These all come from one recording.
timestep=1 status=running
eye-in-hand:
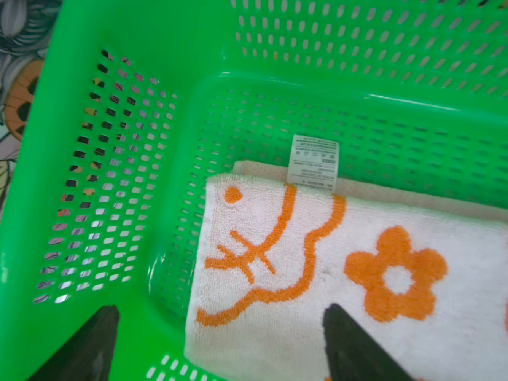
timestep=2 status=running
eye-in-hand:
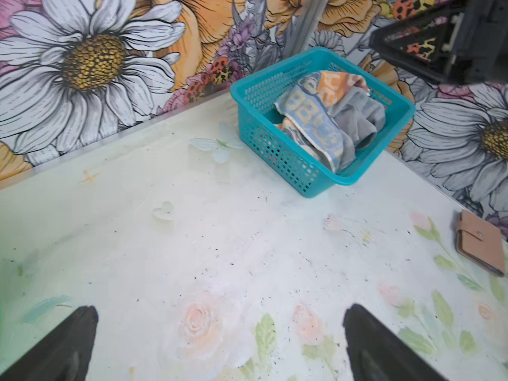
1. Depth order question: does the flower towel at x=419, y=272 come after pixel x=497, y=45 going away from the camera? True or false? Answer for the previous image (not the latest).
true
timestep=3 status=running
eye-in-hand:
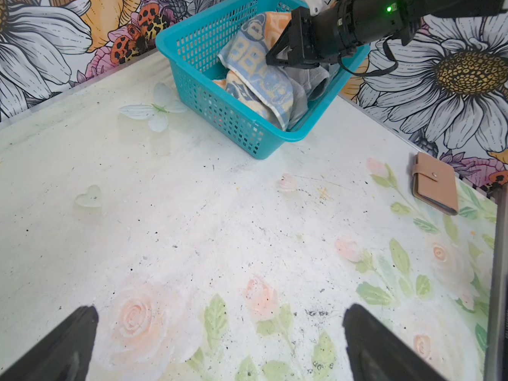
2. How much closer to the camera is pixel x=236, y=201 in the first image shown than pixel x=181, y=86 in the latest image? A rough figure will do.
10 in
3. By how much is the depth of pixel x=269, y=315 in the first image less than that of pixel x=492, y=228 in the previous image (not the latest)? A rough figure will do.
16 in
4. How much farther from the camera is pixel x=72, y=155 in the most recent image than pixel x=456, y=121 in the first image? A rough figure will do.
7 in
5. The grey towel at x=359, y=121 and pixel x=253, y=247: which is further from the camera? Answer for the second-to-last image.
the grey towel at x=359, y=121
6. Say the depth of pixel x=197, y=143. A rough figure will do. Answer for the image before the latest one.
20 in
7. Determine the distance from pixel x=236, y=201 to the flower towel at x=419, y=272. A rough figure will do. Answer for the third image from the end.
4 in
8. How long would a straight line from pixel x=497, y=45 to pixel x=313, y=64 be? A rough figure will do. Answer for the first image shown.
3 in
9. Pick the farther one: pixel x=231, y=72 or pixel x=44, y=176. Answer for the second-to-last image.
pixel x=231, y=72
